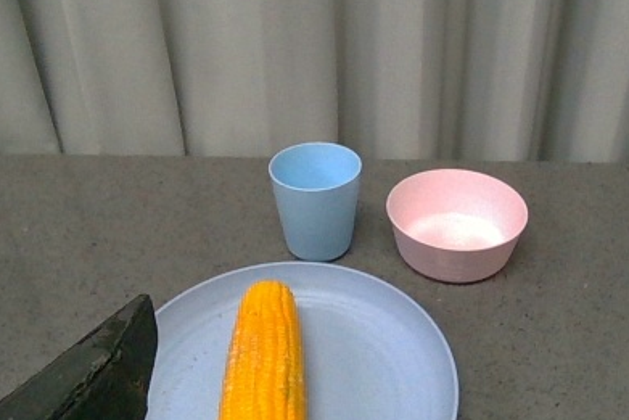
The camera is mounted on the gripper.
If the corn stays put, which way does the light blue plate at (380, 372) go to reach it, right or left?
left
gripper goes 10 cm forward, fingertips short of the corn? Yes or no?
Yes.
